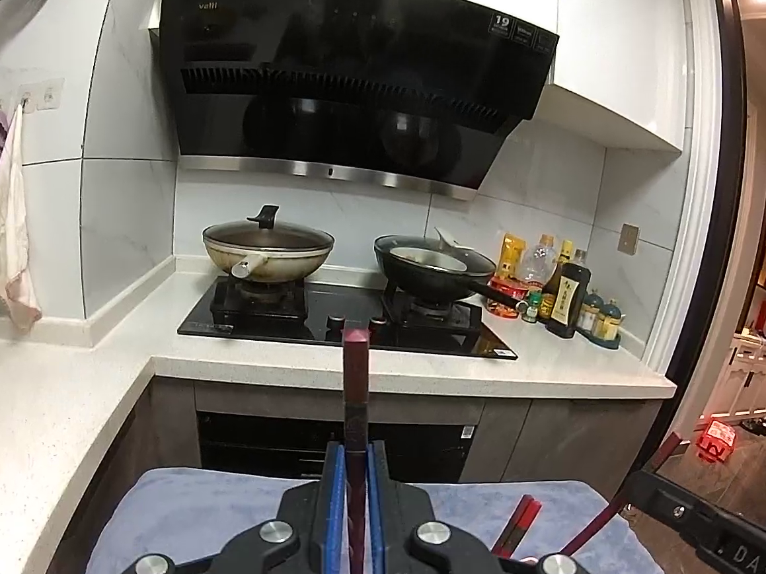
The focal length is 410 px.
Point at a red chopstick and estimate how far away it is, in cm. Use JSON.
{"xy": [529, 506], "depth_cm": 24.0}
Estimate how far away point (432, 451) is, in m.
0.86
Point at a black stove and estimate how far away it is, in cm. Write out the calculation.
Location: (308, 313)
Endpoints: (198, 302), (484, 324)
Apparent size = √((484 - 198)² + (324 - 302)²) = 287 px
Physical size ≈ 71.3 cm
Distance = focal length · physical size / apparent size = 410 · 71.3 / 287 = 101.9 cm
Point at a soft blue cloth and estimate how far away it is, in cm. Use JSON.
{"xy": [184, 516], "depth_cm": 44.0}
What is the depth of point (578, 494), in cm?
54.6
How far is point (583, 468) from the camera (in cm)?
97.2
